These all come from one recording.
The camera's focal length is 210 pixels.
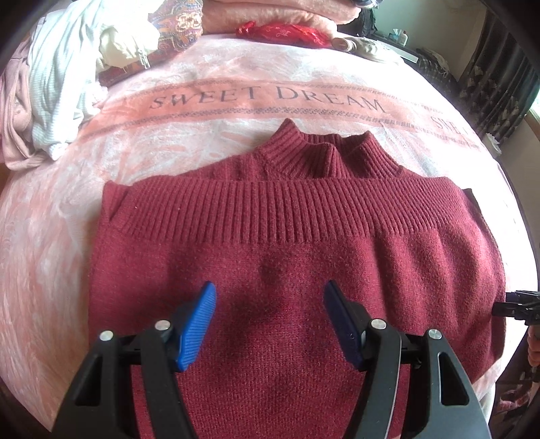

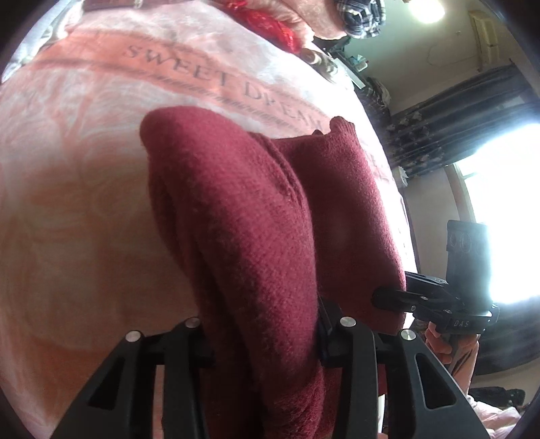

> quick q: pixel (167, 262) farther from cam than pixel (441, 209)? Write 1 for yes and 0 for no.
0
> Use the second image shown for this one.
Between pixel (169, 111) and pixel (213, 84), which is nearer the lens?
Pixel (169, 111)
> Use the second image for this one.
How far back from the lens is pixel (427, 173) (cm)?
About 170.2 cm
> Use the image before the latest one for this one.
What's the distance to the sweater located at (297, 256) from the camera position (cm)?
About 14.9 cm
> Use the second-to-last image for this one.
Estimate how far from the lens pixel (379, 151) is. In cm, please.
About 19.6 cm
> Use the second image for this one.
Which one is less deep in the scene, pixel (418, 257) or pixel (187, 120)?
Pixel (187, 120)
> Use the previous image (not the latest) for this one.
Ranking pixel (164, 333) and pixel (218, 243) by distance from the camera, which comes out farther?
Pixel (218, 243)
